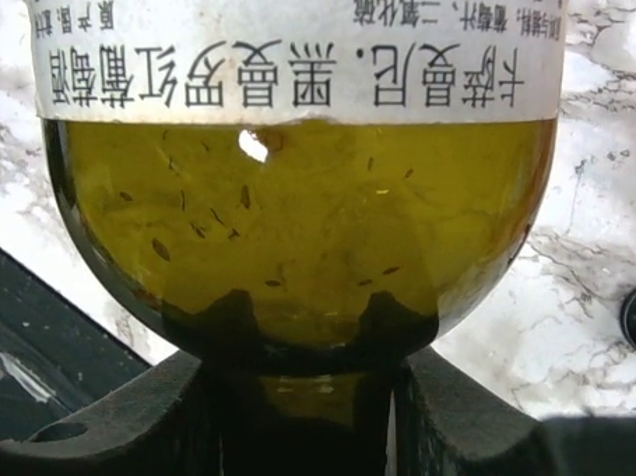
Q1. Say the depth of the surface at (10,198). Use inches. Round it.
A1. about 18 in

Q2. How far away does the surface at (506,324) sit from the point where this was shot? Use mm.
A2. about 343 mm

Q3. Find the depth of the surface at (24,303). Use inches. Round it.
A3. about 18 in

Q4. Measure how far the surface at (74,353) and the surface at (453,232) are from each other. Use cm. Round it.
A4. about 42 cm

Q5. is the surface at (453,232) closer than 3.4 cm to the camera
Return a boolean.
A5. false

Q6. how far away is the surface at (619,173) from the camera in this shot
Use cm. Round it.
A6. about 33 cm

